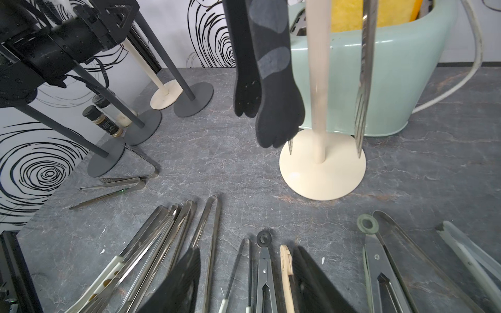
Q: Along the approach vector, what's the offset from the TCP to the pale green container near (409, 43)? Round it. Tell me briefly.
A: Approx. 6 inches.
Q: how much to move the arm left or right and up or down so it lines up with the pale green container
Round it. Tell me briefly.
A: Roughly 7 inches right and 4 inches up.
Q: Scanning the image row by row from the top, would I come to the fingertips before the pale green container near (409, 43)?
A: No.
